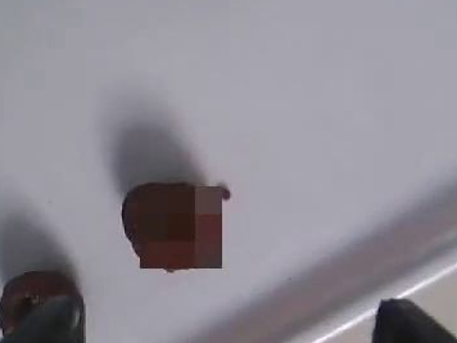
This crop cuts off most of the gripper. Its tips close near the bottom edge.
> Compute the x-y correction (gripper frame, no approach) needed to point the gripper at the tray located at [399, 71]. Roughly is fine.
Right by 5 cm; up by 3 cm.
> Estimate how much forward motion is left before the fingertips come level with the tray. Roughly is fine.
~9 cm.
